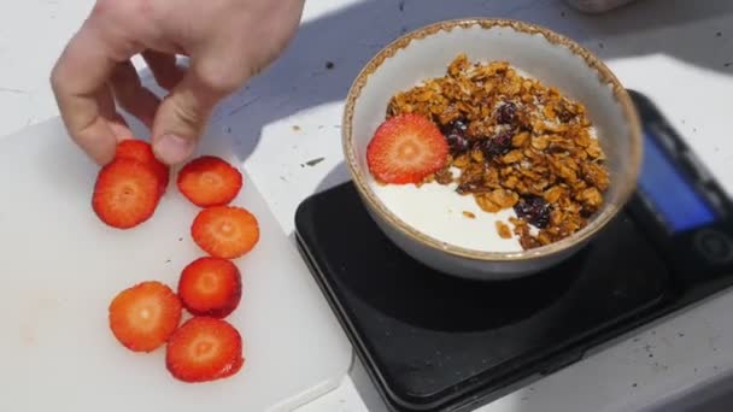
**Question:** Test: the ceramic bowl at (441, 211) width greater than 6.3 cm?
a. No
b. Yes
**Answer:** b

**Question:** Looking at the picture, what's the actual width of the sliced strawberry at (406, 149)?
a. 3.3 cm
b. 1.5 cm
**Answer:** a

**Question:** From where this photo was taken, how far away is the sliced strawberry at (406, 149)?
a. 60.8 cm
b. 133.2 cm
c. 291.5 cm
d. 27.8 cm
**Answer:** a

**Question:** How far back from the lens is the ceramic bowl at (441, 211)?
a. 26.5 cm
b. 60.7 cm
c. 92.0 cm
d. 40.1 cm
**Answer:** b

